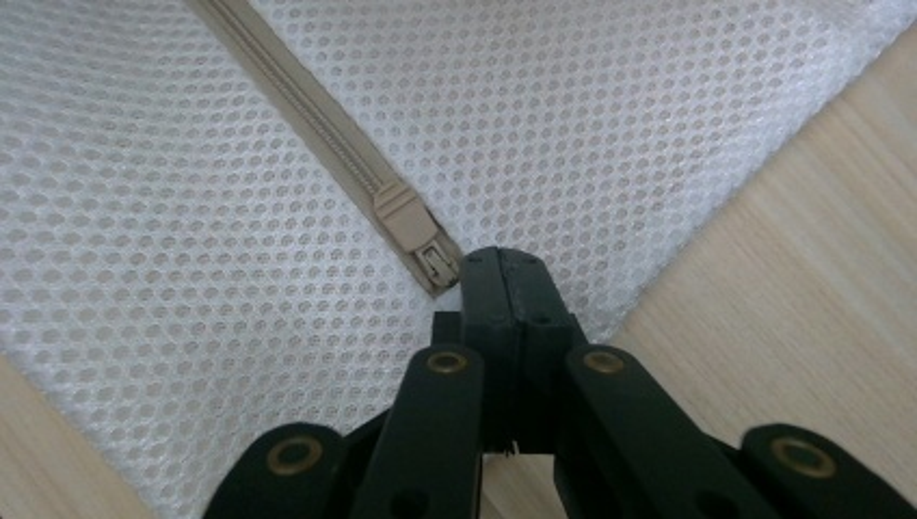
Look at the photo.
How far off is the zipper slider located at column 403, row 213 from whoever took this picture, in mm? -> It's 101 mm away.
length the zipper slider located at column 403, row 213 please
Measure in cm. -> 2.6 cm.
